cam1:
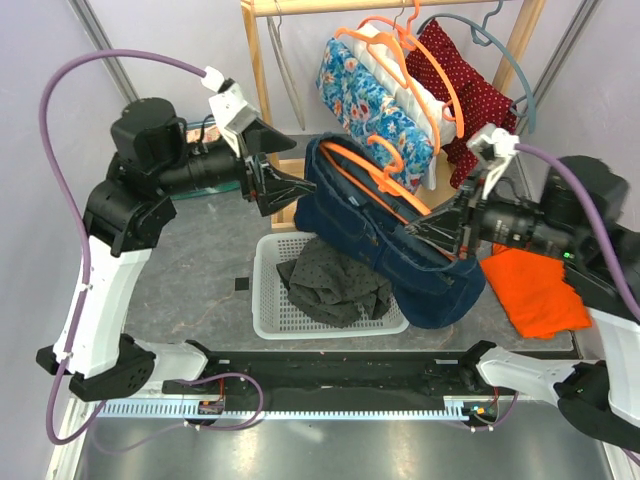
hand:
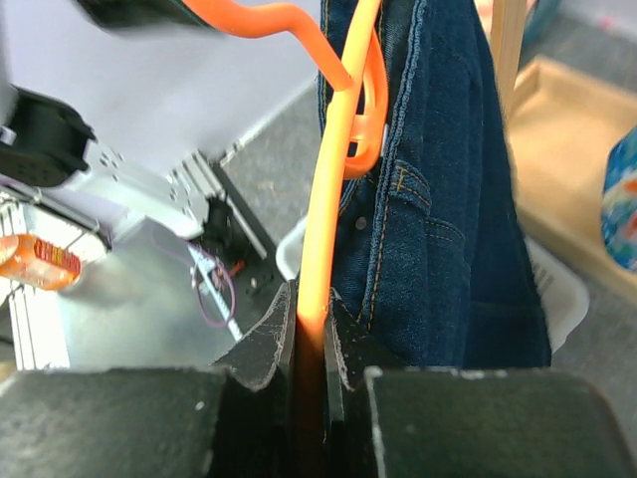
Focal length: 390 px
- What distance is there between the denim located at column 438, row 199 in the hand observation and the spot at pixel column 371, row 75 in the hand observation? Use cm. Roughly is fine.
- Close to 6 cm.
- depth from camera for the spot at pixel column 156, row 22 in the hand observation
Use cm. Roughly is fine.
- Somewhere near 21 cm.
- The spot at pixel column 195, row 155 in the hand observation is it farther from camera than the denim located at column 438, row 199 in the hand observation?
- Yes.
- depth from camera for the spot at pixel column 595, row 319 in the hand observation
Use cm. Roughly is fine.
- Approximately 51 cm.
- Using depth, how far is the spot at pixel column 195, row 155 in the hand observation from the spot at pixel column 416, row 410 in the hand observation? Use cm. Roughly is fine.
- Around 96 cm, point to point.
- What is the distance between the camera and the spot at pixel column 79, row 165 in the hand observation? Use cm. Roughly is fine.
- 46 cm from the camera.
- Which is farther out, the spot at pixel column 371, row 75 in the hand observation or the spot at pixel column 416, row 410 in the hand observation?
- I'd go with the spot at pixel column 371, row 75 in the hand observation.
